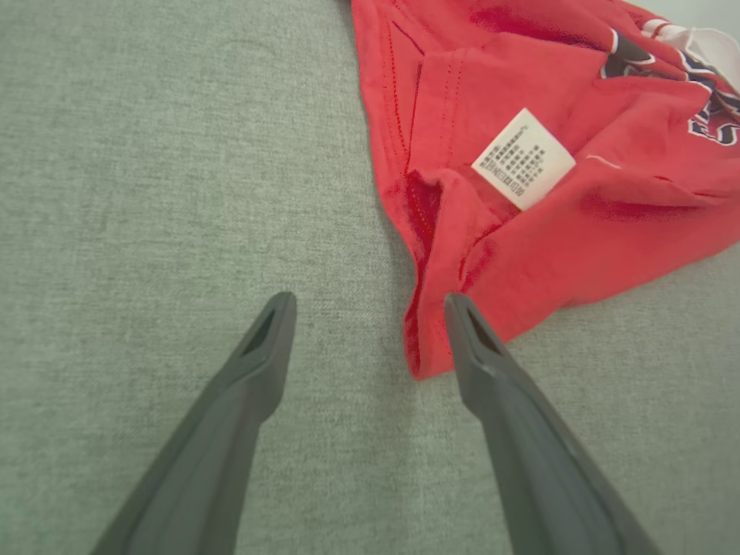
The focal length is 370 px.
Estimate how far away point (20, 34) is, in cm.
12.8
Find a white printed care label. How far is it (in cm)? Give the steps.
Pixel: (523, 157)
Endpoints: (497, 136), (551, 187)
Span in pixels = sqrt((551 - 497)^2 + (187 - 136)^2) = 74 px
True span: about 2.8 cm
Depth = focal length * true span / span in pixels = 370 * 2.8 / 74 = 14.0 cm
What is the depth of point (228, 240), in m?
0.120
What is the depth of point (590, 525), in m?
0.053
